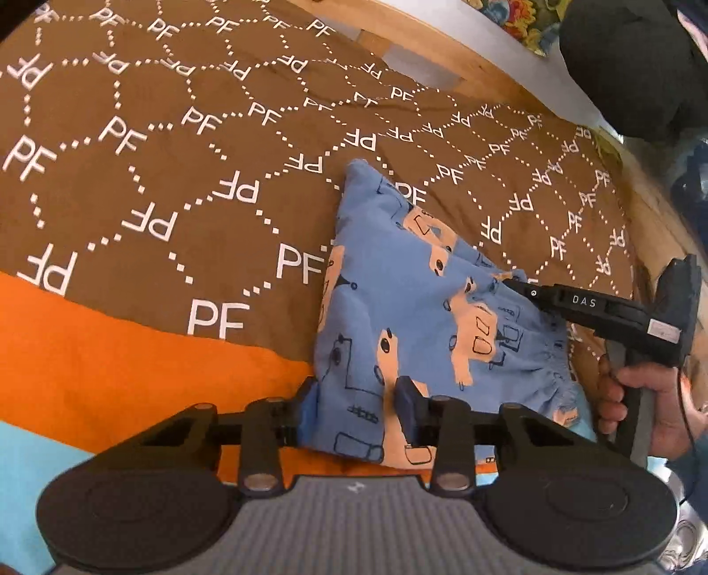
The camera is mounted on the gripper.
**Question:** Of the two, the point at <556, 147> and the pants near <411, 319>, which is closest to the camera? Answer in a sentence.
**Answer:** Comparing the point at <556, 147> with the pants near <411, 319>, the nearer to the camera is the pants near <411, 319>.

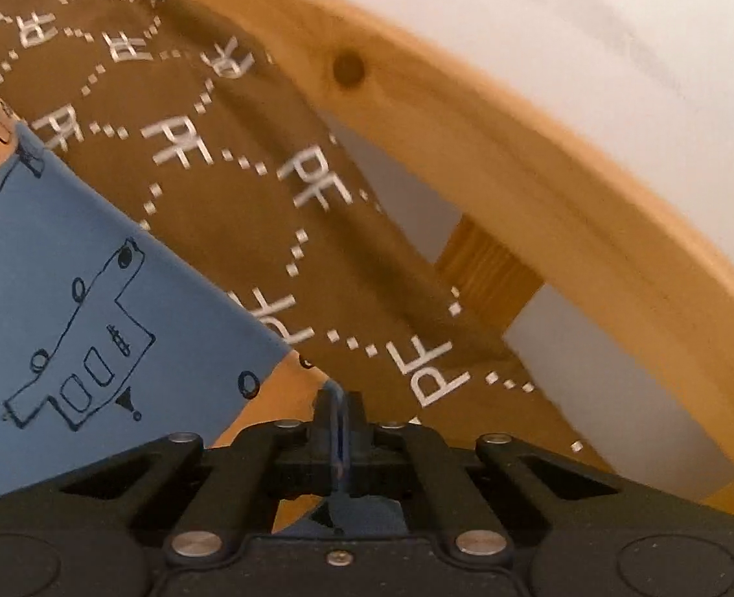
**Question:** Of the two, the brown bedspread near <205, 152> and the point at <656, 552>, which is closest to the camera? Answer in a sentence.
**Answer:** Comparing the brown bedspread near <205, 152> with the point at <656, 552>, the nearer to the camera is the point at <656, 552>.

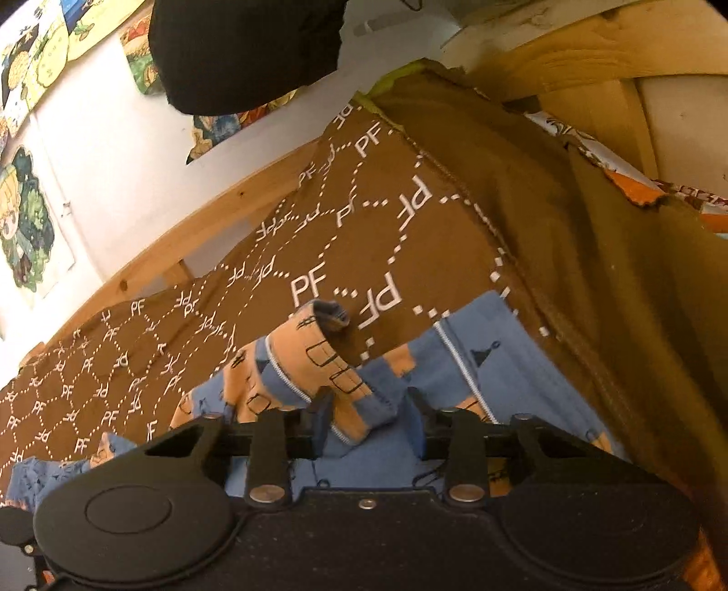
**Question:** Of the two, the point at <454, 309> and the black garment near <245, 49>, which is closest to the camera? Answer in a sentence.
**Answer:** Comparing the point at <454, 309> with the black garment near <245, 49>, the nearer to the camera is the point at <454, 309>.

